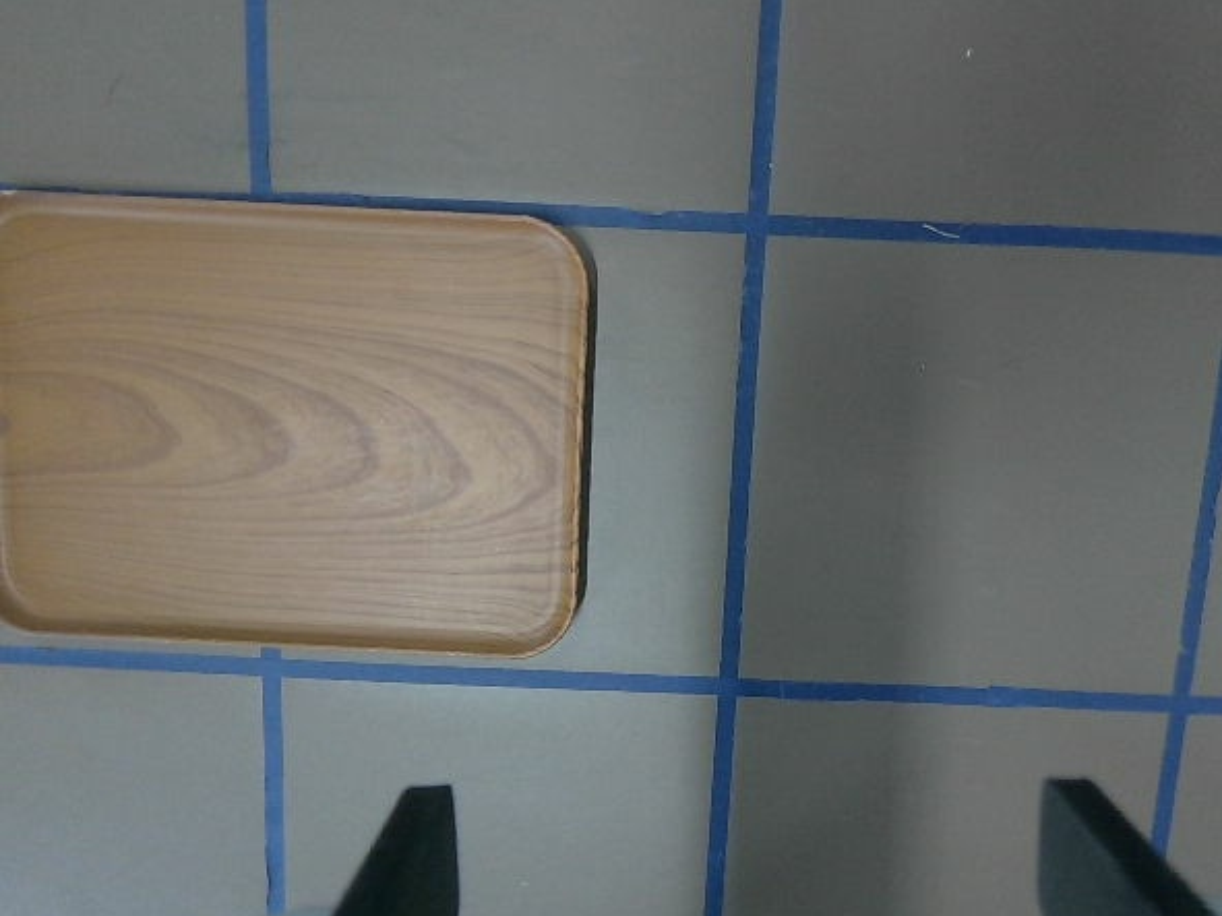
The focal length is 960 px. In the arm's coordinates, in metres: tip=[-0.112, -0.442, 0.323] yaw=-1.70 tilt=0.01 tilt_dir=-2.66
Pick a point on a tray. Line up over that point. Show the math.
Tray: at (292, 420)
Spot straight below the gripper: (692, 494)
Offset right in the image ≈ -0.203 m
Offset up in the image ≈ 0.042 m
Image right, in the arm's axes = (cos(yaw), sin(yaw)) = (cos(-1.70), sin(-1.70)) = (-0.129, -0.992)
Image up, in the arm's axes = (-sin(yaw), cos(yaw)) = (0.992, -0.129)
Move = offset right × image right + offset up × image up = -0.203 × (-0.129, -0.992) + 0.042 × (0.992, -0.129) = (0.068, 0.196) m
New position = tip + move = (-0.112, -0.442) + (0.068, 0.196) = (-0.044, -0.246) m
Length of the move = √(0.068² + 0.196²) = 0.207 m
Lined up before the move (within 0.02 m)? 0.207 ≥ 0.02, so no
